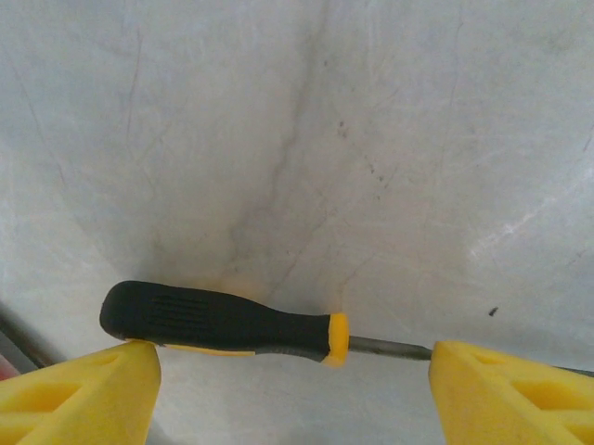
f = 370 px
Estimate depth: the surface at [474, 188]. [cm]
Approximately 8.8 cm.

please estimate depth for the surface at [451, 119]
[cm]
Close to 8.2 cm.

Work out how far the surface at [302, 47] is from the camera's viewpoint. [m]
0.079 m, roughly.

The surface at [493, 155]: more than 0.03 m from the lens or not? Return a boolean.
True

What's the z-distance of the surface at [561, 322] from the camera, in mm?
Approximately 99 mm.

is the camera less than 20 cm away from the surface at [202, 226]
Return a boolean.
True

